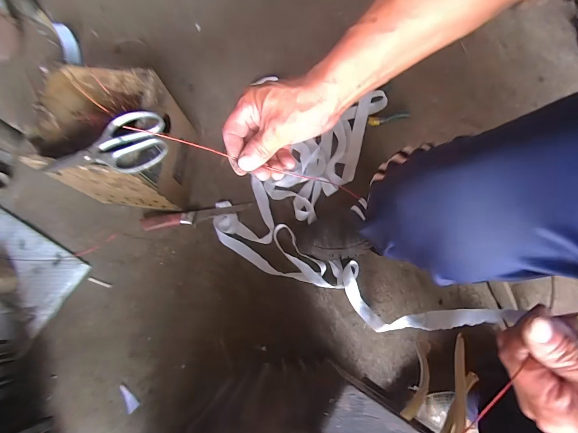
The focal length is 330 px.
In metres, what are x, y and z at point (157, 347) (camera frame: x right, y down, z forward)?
(-0.268, 0.267, 0.680)

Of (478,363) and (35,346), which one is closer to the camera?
(478,363)

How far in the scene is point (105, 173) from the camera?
53.3 centimetres

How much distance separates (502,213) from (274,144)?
198 mm

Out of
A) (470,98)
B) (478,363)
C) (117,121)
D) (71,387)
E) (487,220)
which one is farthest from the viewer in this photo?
(470,98)

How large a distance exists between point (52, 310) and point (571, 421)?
2.722 feet

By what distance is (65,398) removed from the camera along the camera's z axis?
64.9cm

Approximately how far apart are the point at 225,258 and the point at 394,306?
1.204ft

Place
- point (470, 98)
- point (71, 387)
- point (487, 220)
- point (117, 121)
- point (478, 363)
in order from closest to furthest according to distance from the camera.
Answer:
point (487, 220), point (117, 121), point (478, 363), point (71, 387), point (470, 98)

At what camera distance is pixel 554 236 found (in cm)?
23.3

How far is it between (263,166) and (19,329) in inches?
26.86

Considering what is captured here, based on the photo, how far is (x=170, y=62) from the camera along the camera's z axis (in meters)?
0.887

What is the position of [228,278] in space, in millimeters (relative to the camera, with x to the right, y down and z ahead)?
(-128, 132, 705)

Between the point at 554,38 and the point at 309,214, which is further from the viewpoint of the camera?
the point at 554,38

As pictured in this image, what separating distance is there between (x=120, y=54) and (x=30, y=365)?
753mm

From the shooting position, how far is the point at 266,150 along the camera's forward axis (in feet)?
1.077

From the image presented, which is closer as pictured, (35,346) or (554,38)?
(35,346)

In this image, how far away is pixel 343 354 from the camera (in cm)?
66.0

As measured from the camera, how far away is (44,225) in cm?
74.6

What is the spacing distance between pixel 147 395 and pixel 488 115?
96.5 centimetres

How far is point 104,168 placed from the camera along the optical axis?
0.513 metres

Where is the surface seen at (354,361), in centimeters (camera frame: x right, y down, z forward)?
(12.9, 28.6, 65.7)

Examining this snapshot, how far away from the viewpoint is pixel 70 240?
2.403ft
